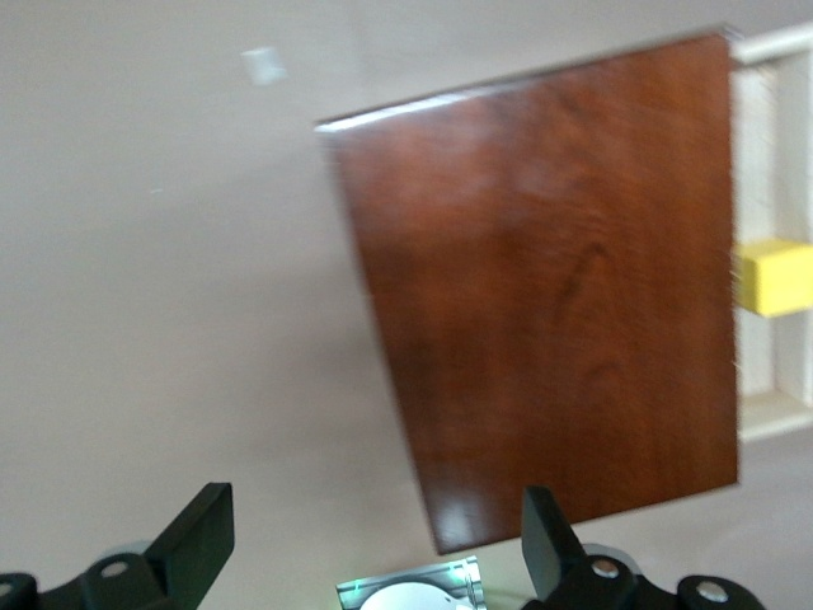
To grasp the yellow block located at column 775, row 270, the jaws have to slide right.
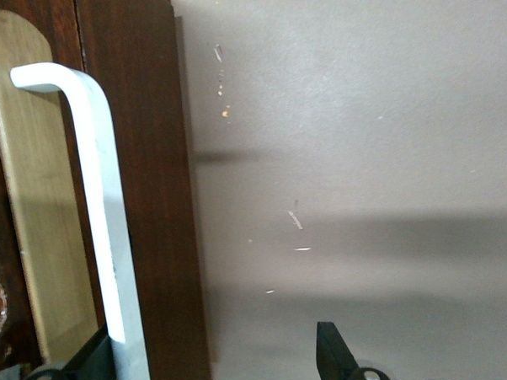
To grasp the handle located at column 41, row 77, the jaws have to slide left.
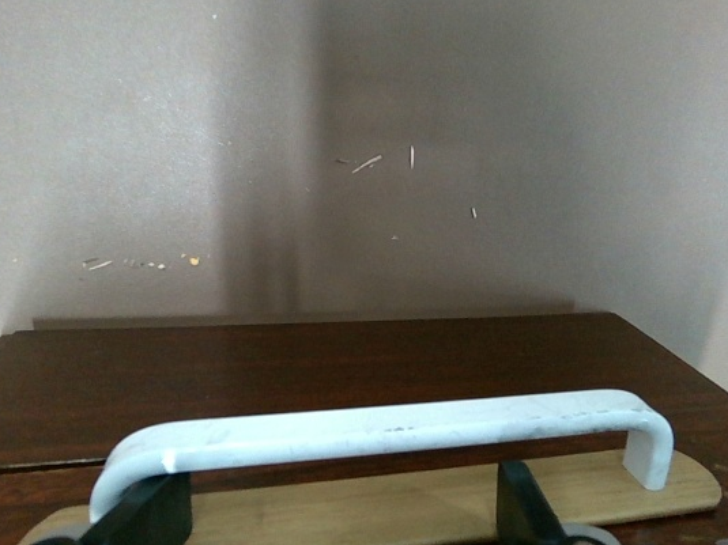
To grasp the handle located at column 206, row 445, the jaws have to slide left.
